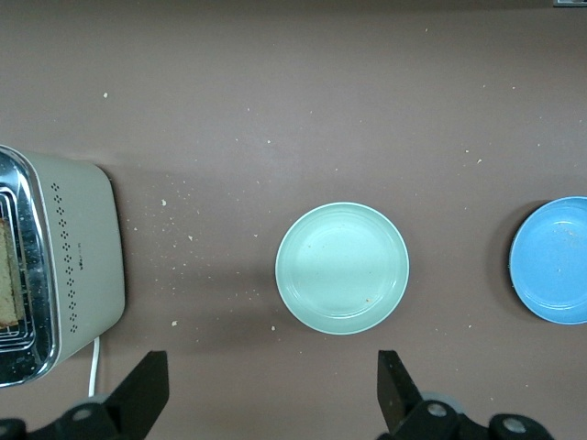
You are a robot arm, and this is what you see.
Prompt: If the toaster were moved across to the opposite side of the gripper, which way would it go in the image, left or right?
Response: right

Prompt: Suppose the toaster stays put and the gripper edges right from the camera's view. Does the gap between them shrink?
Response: no

